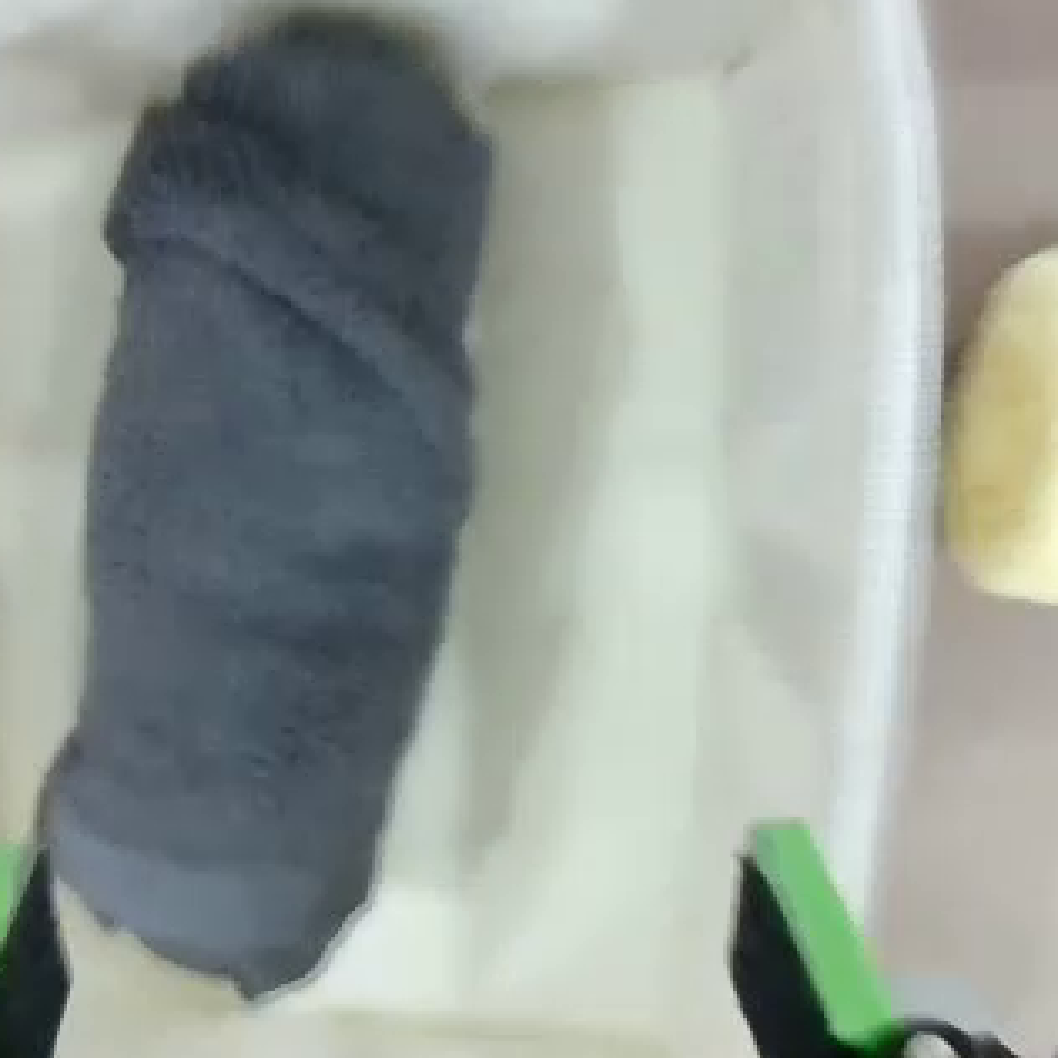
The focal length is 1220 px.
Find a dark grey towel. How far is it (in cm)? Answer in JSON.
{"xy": [296, 225], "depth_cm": 22.3}
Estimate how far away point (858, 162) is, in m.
0.150
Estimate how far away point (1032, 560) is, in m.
0.225
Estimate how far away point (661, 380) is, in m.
0.283
